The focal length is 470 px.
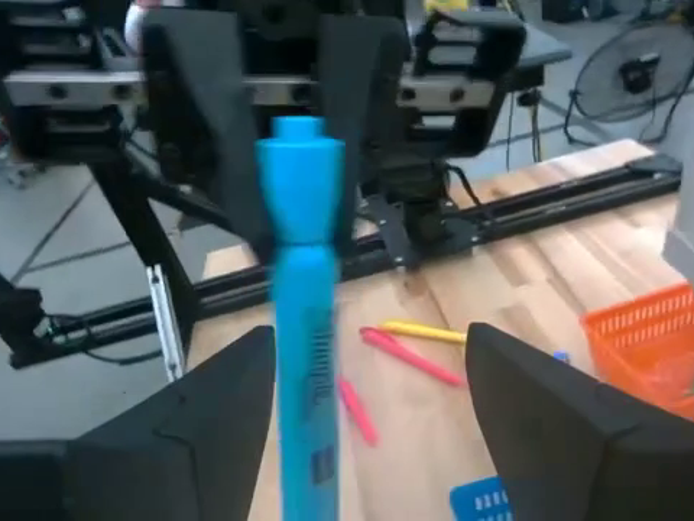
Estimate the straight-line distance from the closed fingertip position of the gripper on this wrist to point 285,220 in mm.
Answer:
36

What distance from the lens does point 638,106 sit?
2.555 m

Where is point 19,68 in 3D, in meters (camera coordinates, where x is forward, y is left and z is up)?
(0.147, 0.106, 0.062)

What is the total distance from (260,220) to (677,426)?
0.280 ft

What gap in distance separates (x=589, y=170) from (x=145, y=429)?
829 millimetres

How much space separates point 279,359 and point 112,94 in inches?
4.32

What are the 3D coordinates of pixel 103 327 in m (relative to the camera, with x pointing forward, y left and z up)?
(0.683, 0.364, -0.100)

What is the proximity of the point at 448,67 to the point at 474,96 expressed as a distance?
1.5 centimetres

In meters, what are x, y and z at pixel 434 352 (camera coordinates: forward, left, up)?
(0.530, -0.098, -0.103)

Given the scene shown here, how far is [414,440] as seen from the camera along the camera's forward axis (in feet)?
1.465

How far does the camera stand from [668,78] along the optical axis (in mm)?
2513

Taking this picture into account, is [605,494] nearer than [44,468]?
No

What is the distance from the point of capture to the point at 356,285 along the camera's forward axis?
0.657 m

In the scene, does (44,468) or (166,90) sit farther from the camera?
(166,90)

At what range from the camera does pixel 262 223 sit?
110mm

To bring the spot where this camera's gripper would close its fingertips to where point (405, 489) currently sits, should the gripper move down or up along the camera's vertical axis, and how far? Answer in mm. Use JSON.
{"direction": "down", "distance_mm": 181}

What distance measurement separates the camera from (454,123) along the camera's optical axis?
20.6cm

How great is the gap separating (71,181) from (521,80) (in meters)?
4.100

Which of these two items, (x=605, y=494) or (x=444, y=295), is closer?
(x=605, y=494)

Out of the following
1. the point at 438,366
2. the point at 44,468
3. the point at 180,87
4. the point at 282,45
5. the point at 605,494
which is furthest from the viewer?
the point at 438,366

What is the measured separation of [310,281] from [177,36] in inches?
3.23

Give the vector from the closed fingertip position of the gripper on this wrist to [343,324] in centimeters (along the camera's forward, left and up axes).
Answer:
(49.0, 1.1, -6.3)

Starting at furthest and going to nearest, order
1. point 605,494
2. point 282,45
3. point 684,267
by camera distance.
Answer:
1. point 684,267
2. point 282,45
3. point 605,494

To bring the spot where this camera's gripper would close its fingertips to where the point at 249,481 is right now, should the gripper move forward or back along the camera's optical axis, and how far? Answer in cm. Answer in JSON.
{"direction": "back", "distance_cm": 2.7}

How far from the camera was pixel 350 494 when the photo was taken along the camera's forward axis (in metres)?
0.417

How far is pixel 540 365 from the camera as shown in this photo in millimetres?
84

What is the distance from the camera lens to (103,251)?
2.765m
